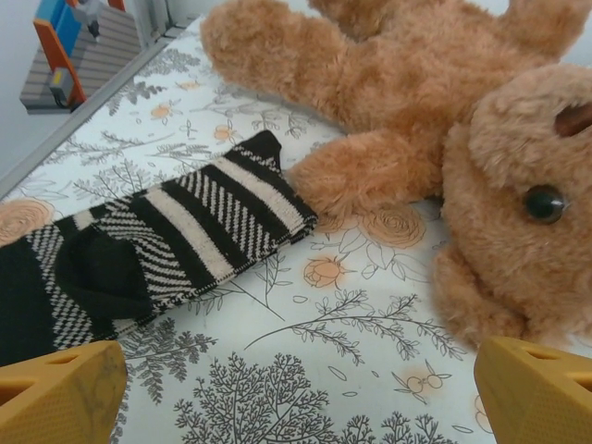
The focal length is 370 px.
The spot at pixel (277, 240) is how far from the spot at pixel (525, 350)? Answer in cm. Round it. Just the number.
12
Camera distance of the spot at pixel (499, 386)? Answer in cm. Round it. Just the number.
8
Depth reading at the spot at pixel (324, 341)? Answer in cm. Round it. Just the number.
17
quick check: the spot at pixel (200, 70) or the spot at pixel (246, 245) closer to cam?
spot at pixel (246, 245)
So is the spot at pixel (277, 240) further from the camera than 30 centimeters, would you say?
No.
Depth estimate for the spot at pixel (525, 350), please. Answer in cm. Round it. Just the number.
8
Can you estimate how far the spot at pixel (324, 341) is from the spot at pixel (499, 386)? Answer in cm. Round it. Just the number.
9
